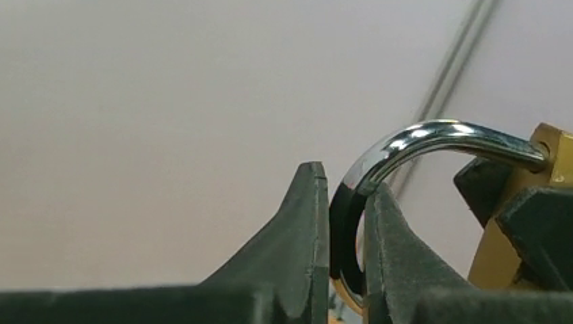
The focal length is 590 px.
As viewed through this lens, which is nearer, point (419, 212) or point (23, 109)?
point (23, 109)

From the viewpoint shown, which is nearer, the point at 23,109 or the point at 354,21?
the point at 23,109

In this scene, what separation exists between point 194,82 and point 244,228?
225 mm

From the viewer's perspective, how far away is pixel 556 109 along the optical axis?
0.764 meters

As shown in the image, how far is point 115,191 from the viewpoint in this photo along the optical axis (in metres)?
0.659

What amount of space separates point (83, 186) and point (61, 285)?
122mm

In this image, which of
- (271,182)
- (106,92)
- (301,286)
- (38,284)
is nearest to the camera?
(301,286)

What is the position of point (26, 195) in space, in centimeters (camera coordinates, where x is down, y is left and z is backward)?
(3.2, 25.3, -61.1)

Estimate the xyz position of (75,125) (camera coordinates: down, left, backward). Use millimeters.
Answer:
(-37, 204, -600)

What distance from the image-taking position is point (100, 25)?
564 mm

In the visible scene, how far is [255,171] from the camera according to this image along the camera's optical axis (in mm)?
742

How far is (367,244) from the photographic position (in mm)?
99

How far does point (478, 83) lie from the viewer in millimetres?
838

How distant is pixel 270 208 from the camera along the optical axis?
0.786 meters

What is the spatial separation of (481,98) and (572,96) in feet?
0.436

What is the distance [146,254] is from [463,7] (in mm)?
524

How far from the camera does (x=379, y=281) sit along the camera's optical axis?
82 mm

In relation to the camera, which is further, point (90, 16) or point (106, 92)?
point (106, 92)

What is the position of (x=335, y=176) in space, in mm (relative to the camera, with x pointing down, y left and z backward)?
(20, -70, -818)

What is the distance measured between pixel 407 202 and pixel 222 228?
0.338 meters

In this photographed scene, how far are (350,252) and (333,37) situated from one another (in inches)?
23.88

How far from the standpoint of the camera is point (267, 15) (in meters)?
0.644

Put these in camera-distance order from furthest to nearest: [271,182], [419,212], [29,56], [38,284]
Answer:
1. [419,212]
2. [271,182]
3. [38,284]
4. [29,56]
